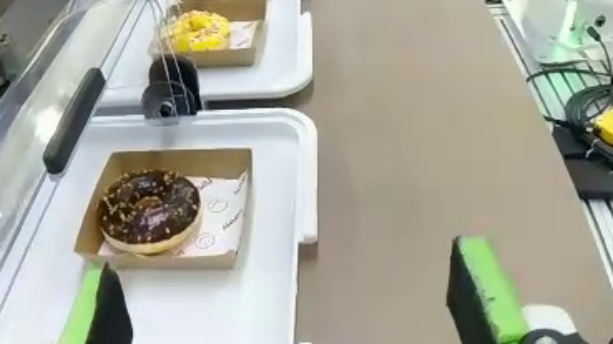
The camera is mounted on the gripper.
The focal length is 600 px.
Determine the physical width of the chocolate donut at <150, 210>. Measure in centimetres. About 9.0 centimetres.
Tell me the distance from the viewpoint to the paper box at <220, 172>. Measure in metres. About 0.573 metres.
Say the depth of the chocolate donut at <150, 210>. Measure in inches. About 20.4 inches.
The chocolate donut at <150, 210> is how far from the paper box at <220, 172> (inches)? About 3.4 inches.
